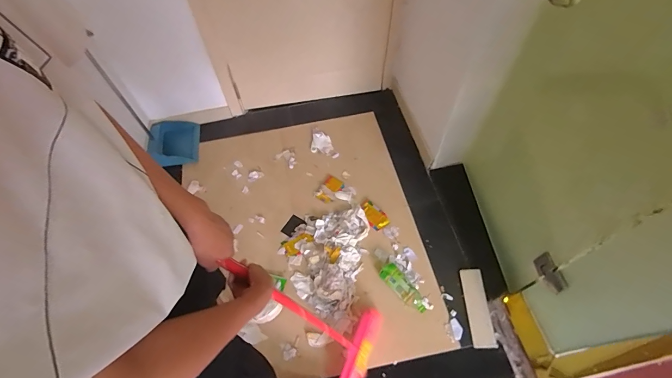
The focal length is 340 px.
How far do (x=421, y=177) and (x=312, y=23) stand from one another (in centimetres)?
85.0

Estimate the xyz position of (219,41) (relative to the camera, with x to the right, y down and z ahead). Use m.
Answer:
(-0.549, -0.691, 1.544)

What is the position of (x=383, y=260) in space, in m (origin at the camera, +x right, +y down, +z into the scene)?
(0.184, 0.278, 1.339)

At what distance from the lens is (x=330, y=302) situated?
1248 millimetres

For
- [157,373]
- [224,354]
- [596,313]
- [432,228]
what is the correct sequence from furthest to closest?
[432,228] > [596,313] > [224,354] > [157,373]

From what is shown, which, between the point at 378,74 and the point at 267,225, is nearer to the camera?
the point at 267,225

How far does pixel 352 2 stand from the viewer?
1.428 meters

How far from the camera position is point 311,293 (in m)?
1.273

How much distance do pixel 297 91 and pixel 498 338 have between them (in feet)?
4.409

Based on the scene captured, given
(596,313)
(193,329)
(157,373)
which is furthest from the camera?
(596,313)

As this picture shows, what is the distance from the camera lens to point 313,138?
1626 millimetres

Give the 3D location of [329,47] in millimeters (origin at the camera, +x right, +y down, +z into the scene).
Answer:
(-33, -670, 1576)

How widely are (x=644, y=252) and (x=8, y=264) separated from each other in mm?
1402

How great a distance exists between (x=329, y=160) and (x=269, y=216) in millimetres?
390

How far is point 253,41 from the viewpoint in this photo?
1567 mm

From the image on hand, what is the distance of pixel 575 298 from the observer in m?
1.119

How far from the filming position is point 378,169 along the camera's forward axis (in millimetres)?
1564

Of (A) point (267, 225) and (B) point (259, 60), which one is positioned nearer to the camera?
(A) point (267, 225)

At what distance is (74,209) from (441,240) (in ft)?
4.221

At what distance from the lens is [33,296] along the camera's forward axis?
0.221 meters

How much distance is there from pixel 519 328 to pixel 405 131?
3.030ft

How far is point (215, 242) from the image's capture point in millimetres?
485
